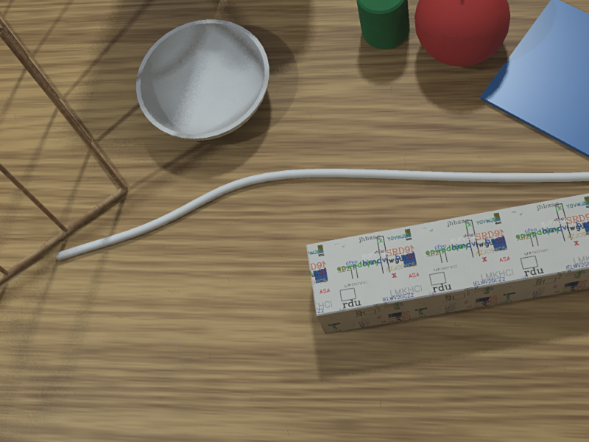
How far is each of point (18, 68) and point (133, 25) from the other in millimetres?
90

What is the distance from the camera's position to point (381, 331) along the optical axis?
582mm

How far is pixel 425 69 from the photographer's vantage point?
0.645 metres

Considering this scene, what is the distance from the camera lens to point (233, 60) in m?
0.665

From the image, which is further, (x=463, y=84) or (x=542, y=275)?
(x=463, y=84)

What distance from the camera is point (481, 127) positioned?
62.3 centimetres

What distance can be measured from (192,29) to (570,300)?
311mm

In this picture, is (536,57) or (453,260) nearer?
(453,260)

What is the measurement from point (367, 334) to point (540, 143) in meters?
0.168

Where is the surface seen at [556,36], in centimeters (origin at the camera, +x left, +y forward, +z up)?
(-17.5, 63.5, 12.3)

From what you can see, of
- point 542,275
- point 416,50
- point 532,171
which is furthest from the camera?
point 416,50

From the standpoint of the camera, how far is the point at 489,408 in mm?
554

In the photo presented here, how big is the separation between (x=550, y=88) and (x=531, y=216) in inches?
4.45

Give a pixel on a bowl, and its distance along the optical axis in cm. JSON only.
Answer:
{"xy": [202, 79], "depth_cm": 66.5}

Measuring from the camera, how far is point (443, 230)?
0.557 meters

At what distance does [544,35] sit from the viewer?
637 millimetres

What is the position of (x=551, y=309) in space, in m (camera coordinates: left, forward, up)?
(-0.155, 0.570, -0.053)

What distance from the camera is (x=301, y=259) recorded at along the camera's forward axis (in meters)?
0.608
